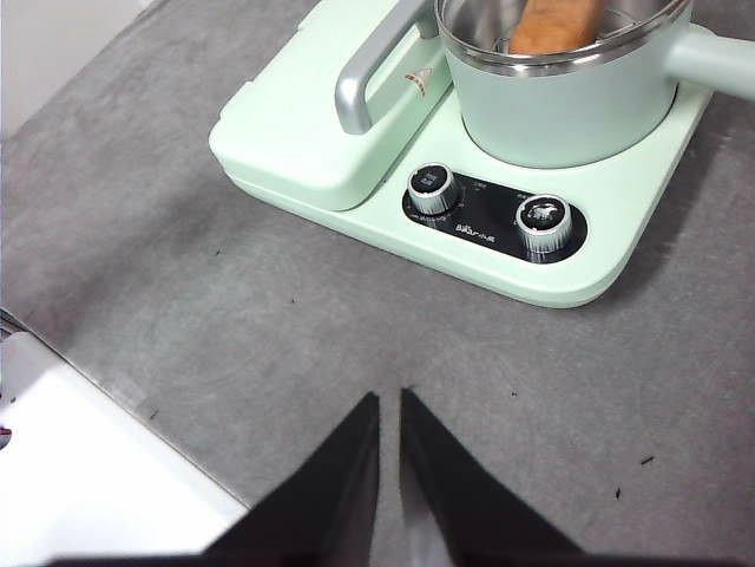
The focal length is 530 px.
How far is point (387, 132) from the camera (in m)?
0.402
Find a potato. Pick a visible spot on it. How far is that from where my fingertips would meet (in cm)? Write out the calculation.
Where the fingertips would meet: at (391, 409), depth ≈ 12.3 cm
Potato: at (556, 26), depth ≈ 32.2 cm
Ahead = object depth - fingertip depth = 32.2 - 12.3 = 19.9 cm
Right of the fingertips ≈ 10.1 cm
Down from the fingertips ≈ -18.3 cm
Total distance = √(ahead² + right² + down²) = √(19.9² + 10.1² + (-18.3)²) = 28.9 cm
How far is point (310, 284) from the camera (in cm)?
45.3
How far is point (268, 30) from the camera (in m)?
0.689
